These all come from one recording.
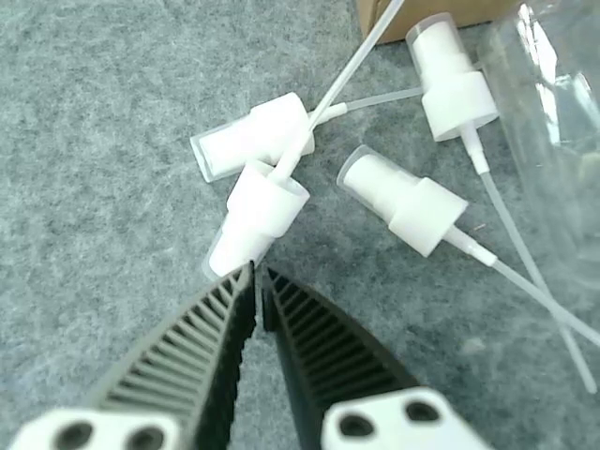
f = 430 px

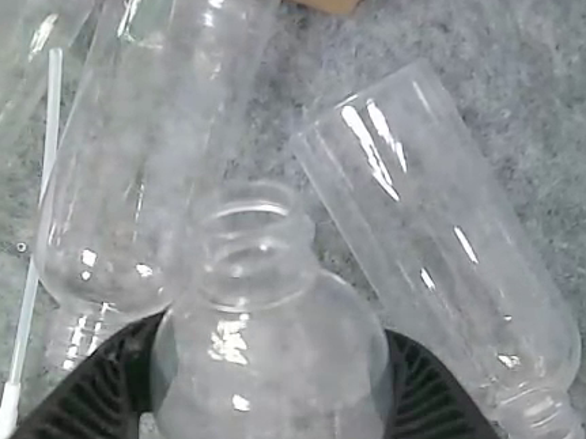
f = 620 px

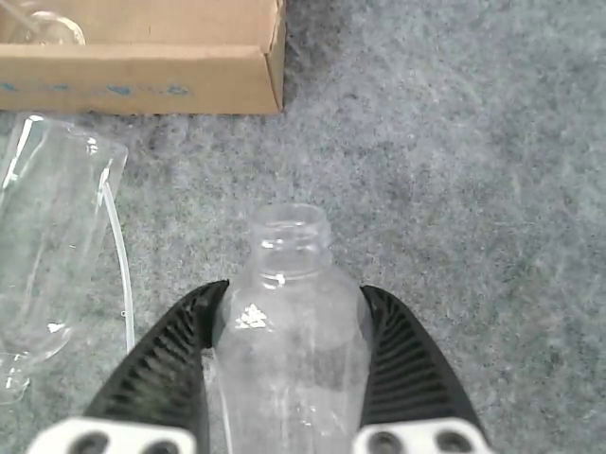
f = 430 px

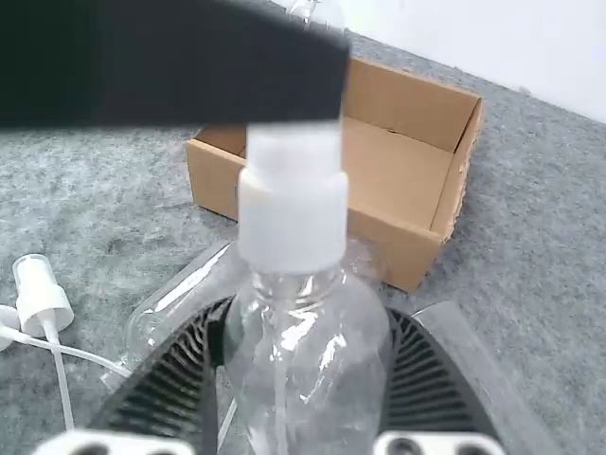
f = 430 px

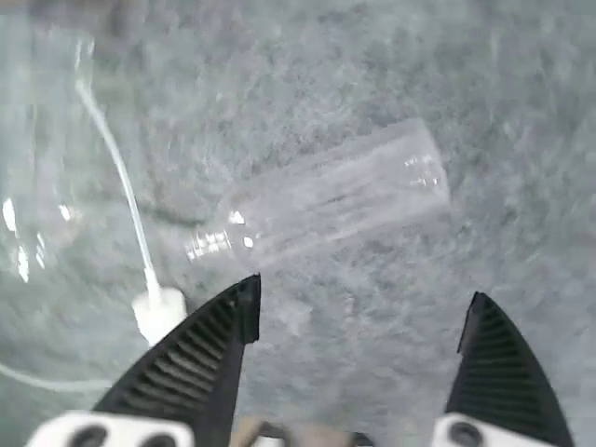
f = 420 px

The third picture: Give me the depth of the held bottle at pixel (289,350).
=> It's 5.0 inches away.
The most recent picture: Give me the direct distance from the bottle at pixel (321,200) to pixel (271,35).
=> Around 3.0 inches.
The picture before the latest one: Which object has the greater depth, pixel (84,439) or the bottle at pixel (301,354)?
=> The bottle at pixel (301,354) is the farther one.
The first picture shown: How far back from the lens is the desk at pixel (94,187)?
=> Roughly 6.1 inches.
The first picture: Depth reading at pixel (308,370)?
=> I'd say 3.6 inches.
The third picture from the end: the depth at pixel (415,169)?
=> 7.3 inches.
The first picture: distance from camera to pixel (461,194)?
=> Estimated at 5.9 inches.
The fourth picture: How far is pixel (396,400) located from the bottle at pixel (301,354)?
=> That's roughly 0.9 inches.
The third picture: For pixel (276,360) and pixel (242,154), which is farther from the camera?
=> Pixel (242,154) is the more distant one.
